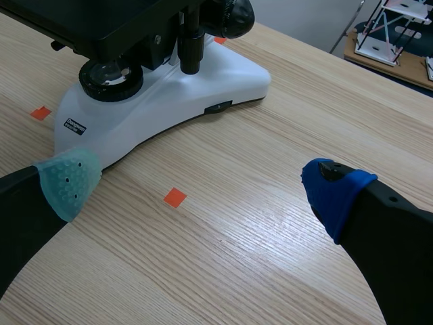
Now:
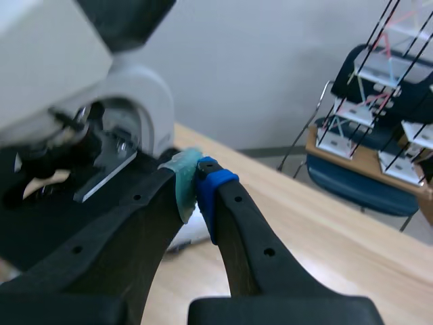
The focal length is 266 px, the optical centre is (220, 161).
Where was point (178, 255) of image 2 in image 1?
[219, 117]
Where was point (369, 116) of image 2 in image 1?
[423, 11]
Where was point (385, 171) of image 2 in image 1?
[432, 77]
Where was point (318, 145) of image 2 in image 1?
[357, 50]
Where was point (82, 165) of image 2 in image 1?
out of view
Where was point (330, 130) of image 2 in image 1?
[372, 34]
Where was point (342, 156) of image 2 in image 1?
[385, 62]
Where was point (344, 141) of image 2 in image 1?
[388, 46]
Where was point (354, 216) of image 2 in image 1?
[406, 92]
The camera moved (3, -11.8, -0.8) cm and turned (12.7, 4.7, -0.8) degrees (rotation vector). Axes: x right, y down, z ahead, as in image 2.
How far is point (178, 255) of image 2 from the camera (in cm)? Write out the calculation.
In image 1: (219, 117)
Lens distortion: small
Without the rotation = (219, 117) rotated by (-12.7, -4.7, 0.8) degrees = (197, 176)
Disparity in y = 176 - 255 = -79 px
Pixels from centre = 176 - 161 = 15 px
Depth = (focal length * move down - pixels from centre * move ahead) / disparity = (266 * (-11.8) - 15 * (-0.8)) / (-79) = (-3138.8 - (-12)) / (-79) = -3126.8 / (-79) = 39.6 cm
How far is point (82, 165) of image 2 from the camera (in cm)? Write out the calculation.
In image 1: out of view, so can't triangulate
Estimated depth ~ 23.3 cm
